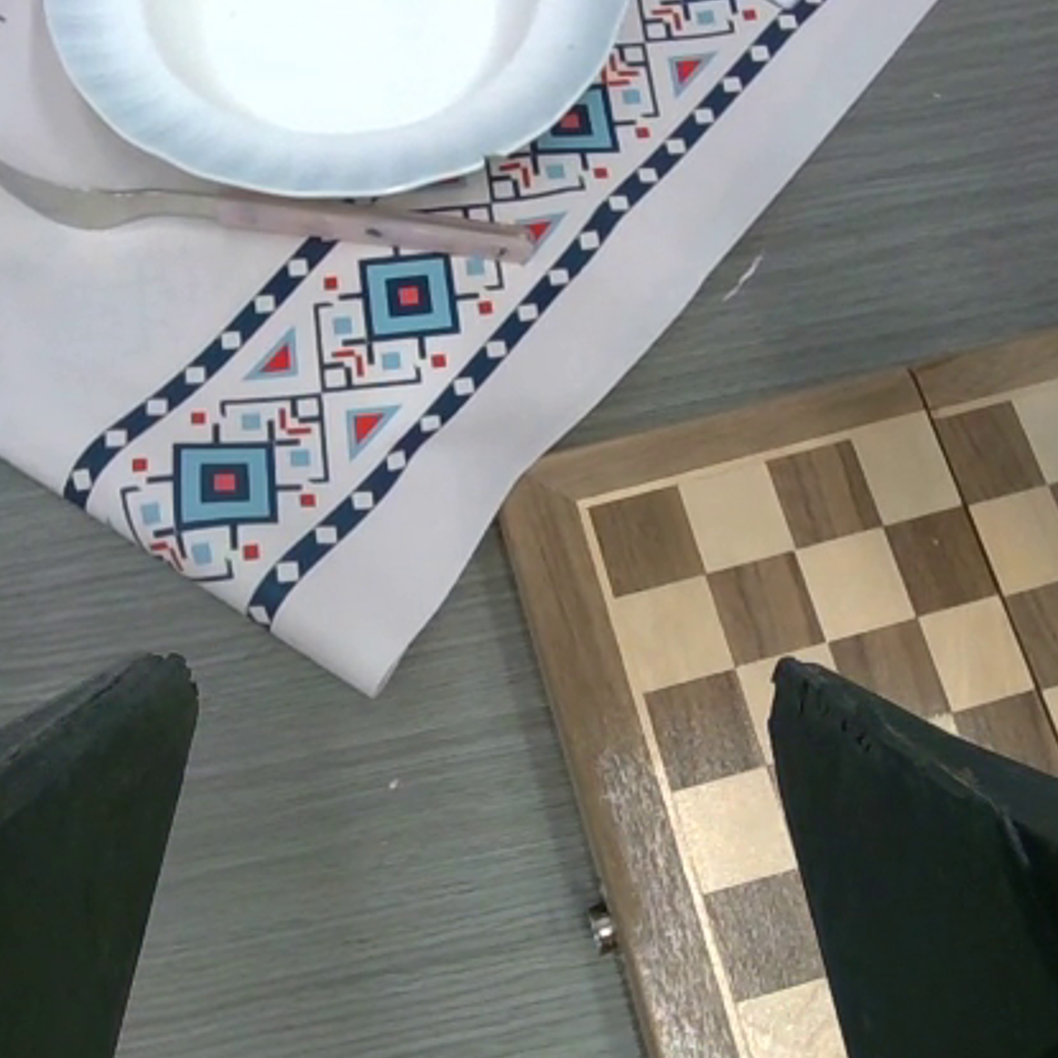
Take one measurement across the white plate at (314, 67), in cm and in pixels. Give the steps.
True size: about 18.1 cm
Edges: (67, 67), (600, 67)
Apparent size = 600 - 67 = 533 px
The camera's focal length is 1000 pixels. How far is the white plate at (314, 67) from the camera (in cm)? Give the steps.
Depth = focal length * true size / apparent size = 1000 * 18.1 / 533 = 34.0 cm
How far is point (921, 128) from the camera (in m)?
0.382
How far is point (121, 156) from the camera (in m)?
0.364
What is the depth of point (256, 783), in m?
0.321
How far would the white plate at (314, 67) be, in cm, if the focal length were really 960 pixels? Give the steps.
Depth = focal length * true size / apparent size = 960 * 18.1 / 533 = 32.6 cm
